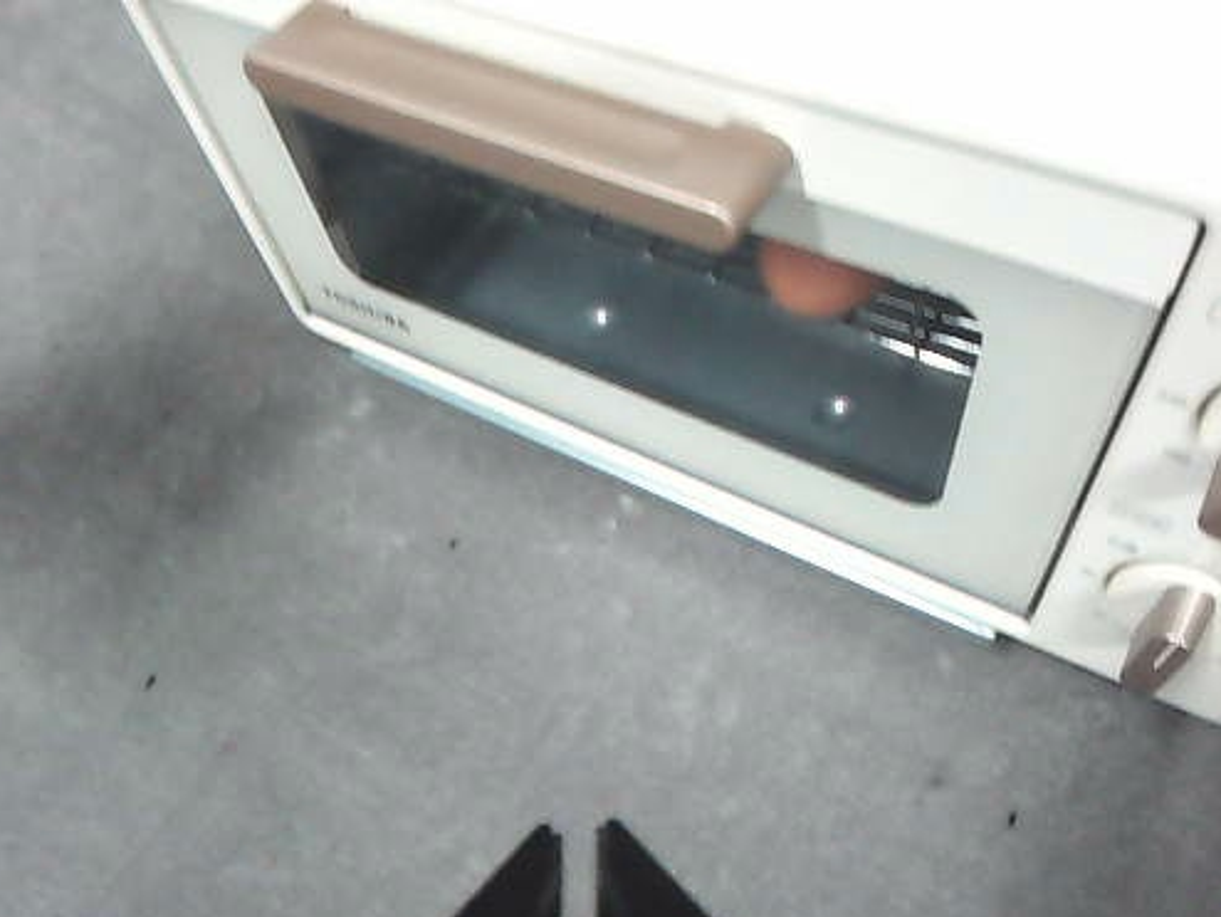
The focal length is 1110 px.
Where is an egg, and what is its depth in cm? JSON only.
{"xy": [814, 285], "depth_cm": 29.0}
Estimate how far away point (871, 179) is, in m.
0.229
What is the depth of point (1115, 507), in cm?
27.0
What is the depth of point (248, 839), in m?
0.374
